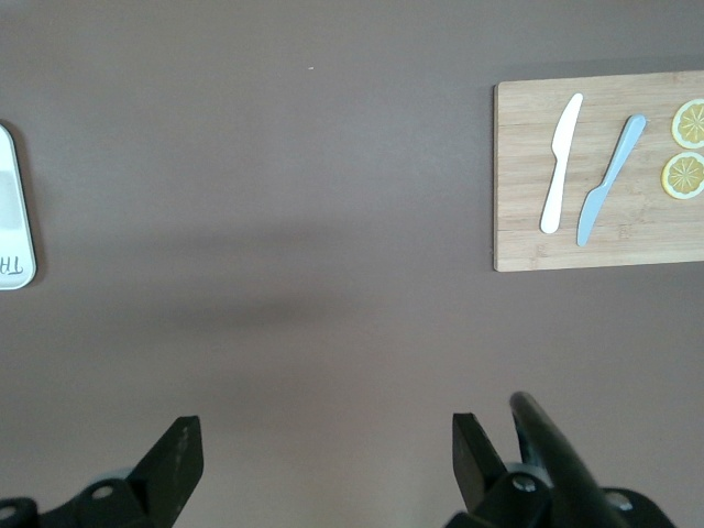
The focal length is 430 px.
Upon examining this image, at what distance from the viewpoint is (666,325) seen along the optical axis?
1.915 feet

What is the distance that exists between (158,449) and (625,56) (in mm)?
636

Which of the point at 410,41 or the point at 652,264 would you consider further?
the point at 652,264

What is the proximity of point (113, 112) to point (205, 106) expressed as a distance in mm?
117

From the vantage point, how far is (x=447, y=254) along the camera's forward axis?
1.856 ft

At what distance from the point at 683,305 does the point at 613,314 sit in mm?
97

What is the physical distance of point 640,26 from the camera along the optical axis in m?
0.512

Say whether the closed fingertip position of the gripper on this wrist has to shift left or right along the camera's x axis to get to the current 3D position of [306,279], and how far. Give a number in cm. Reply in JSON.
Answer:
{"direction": "left", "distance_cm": 5.4}

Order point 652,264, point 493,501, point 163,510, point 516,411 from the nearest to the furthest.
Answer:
point 493,501, point 163,510, point 516,411, point 652,264

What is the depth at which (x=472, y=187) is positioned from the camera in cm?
54.9

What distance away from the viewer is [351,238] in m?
0.562

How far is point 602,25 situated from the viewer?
0.512m

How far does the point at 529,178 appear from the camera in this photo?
0.535m

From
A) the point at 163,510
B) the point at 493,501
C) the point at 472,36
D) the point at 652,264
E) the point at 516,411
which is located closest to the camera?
the point at 493,501

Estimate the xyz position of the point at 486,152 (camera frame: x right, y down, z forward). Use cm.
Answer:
(16.8, -14.4, 54.0)

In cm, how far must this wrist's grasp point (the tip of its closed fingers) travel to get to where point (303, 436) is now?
49.4

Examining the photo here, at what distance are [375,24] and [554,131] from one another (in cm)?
25.6

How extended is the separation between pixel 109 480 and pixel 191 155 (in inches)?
19.56

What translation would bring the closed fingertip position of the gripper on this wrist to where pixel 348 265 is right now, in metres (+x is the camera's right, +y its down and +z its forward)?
(0.002, -0.060, 0.405)

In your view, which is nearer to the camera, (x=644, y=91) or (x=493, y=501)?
(x=493, y=501)

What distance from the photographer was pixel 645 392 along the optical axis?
1.979 feet

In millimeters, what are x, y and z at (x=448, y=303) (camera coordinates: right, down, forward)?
(127, 51, 578)

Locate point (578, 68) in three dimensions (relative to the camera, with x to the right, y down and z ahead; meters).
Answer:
(0.276, -0.243, 0.521)

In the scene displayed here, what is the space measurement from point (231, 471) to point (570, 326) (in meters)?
0.531

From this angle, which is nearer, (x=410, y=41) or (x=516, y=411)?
(x=516, y=411)

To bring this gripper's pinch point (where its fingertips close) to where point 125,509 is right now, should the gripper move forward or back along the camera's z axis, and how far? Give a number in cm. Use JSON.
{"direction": "back", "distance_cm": 6.8}

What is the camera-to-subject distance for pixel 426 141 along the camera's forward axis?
1.765ft
